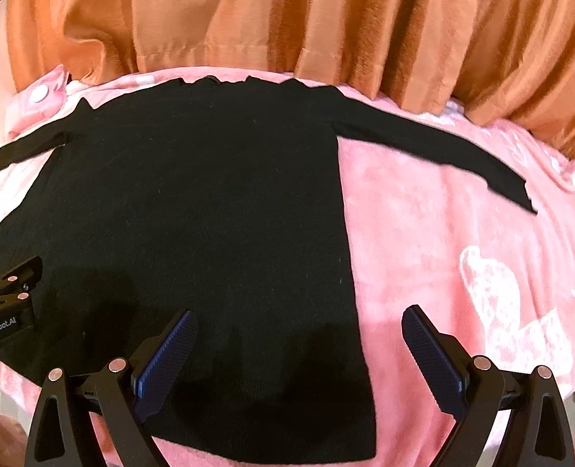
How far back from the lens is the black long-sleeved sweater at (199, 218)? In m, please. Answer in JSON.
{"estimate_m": 0.209}
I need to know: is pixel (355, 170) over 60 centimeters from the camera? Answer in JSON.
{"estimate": false}
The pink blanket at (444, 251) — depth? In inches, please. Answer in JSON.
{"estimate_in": 8.4}
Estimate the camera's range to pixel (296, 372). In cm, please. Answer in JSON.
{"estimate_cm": 14.1}
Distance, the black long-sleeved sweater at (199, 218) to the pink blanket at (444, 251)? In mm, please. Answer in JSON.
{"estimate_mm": 224}
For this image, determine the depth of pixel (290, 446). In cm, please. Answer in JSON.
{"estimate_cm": 11.0}
